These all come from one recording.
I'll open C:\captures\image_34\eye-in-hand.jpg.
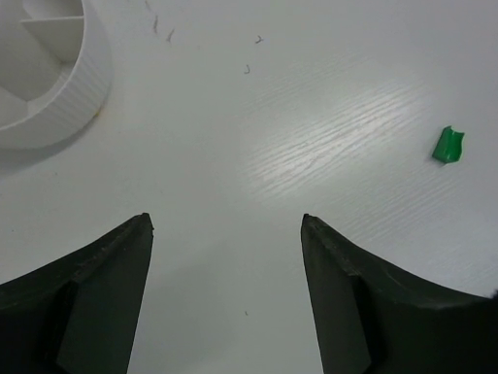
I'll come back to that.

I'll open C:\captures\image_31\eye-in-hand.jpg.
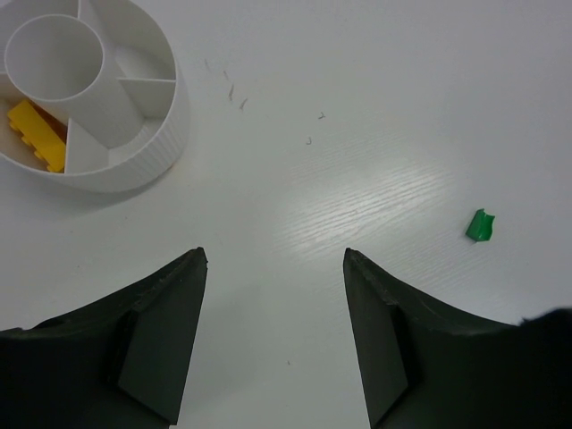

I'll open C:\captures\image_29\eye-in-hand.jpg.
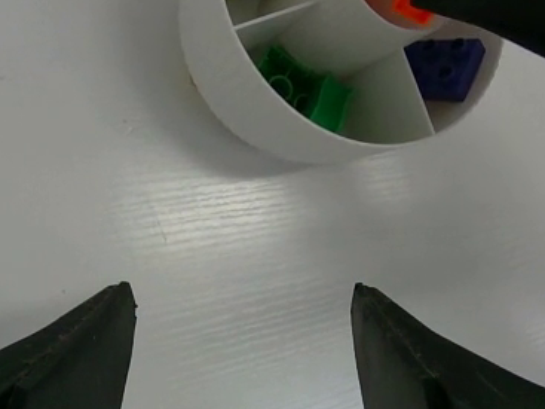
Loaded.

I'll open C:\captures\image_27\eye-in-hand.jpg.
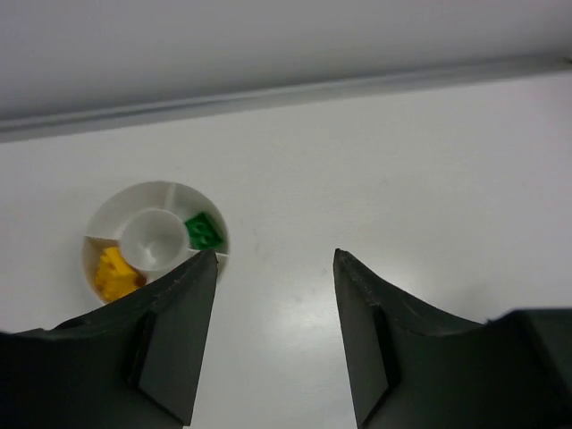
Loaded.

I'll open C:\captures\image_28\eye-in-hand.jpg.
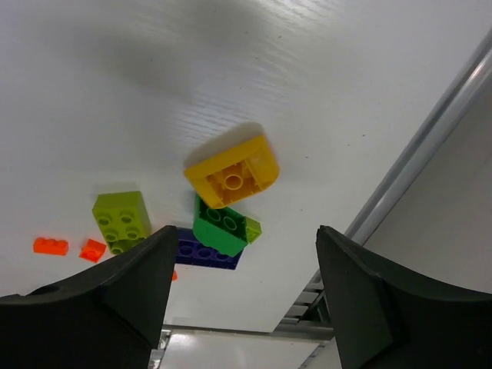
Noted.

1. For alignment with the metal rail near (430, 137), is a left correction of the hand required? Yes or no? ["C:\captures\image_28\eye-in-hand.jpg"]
no
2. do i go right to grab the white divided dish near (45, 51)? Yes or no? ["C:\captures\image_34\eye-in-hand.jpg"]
no
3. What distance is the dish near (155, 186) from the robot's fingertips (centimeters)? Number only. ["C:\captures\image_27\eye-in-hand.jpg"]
27.8
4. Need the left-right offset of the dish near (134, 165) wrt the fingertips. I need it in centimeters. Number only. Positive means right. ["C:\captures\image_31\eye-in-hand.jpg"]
-10.9
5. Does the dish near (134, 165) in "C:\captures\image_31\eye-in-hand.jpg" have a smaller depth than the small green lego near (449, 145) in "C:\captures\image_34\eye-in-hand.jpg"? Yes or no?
yes
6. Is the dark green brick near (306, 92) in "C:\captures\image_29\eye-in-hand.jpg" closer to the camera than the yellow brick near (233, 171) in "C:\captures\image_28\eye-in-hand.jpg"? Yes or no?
no
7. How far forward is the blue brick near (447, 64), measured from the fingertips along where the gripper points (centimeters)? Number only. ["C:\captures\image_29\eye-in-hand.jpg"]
16.1
